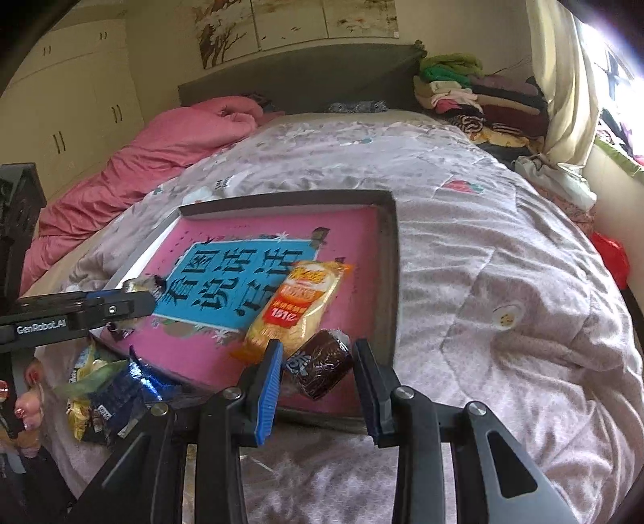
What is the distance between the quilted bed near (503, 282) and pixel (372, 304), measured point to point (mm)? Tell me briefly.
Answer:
Straight line: 109 mm.
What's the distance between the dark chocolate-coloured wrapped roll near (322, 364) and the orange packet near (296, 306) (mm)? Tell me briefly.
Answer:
Estimated: 54 mm.
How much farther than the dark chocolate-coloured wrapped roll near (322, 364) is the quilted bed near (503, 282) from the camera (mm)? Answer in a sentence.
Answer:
I'd say 43 mm.
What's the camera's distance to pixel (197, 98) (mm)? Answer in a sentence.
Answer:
I'd estimate 1630 mm.
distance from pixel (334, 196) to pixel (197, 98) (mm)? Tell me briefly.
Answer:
Approximately 2421 mm.
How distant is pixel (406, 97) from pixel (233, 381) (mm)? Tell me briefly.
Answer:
Approximately 2022 mm.
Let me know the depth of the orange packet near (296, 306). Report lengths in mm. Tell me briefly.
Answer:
Looks like 157 mm.
